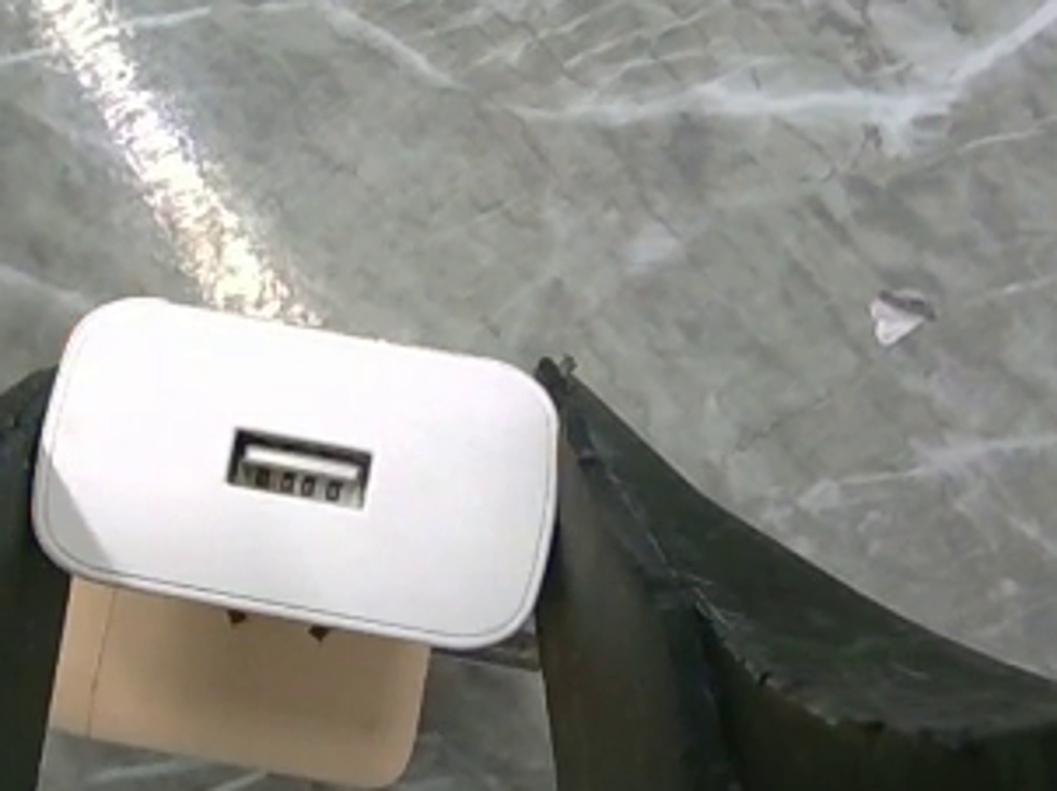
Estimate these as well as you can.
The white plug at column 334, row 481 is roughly 25 mm across.
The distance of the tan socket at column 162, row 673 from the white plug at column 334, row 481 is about 68 mm.
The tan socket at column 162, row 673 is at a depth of 178 mm.
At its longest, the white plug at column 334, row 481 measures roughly 46 mm.
